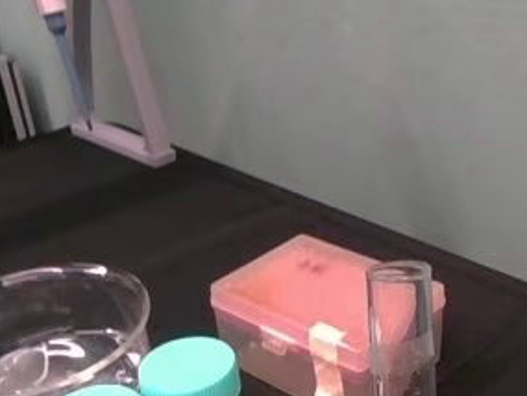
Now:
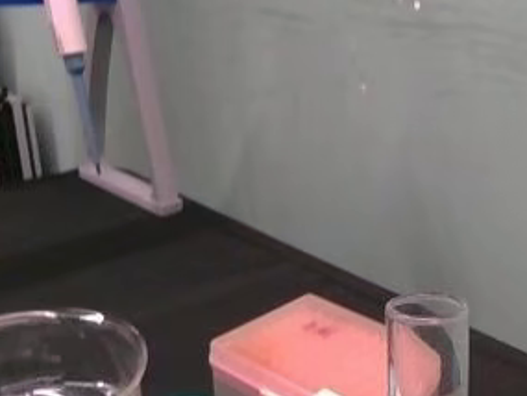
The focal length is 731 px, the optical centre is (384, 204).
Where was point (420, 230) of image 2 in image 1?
[411, 165]
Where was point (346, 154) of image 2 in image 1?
[334, 94]
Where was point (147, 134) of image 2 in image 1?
[134, 88]
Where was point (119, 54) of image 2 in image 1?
[99, 9]
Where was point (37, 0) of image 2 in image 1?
out of view
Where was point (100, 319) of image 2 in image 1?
[104, 271]
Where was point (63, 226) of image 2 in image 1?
[61, 184]
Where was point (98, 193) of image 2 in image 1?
[92, 149]
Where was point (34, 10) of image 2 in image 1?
out of view
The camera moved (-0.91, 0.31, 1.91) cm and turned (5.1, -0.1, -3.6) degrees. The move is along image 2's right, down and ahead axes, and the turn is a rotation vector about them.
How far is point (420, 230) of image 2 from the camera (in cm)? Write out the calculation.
Match in image 1: (411, 165)
Lens distortion: small
Without the rotation = (411, 165) rotated by (-5.1, 0.1, 3.6) degrees = (413, 232)
Parallax in x = 413 - 420 = -7 px, too small to triangulate
Depth ≈ 95.5 cm
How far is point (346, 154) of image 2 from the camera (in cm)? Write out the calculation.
Match in image 1: (334, 94)
Lens distortion: small
Without the rotation = (334, 94) rotated by (-5.1, 0.1, 3.6) degrees = (341, 157)
Parallax in x = 341 - 346 = -5 px, too small to triangulate
Depth ≈ 101.5 cm
